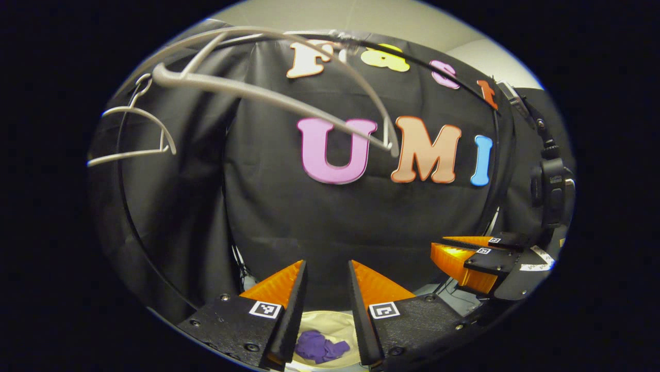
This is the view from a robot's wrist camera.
- camera to the spot at pixel (312, 147) distance pls
I need it in cm. No need to be exact.
- 61 centimetres.
- How far off is the spot at pixel (200, 259) from whoever took this picture? I need it in cm. No need to be exact.
- It's about 44 centimetres away.
- How far away does the spot at pixel (435, 188) sit from the point where this was shot? I need it in cm. No need to be exact.
- 60 centimetres.
- 38 centimetres — is the spot at pixel (364, 131) closer than that to the camera? Write 1 for yes and 0 for no.
- 0
- Distance of the spot at pixel (392, 101) from the lens? I need it in cm. No need to be exact.
- Around 52 centimetres.
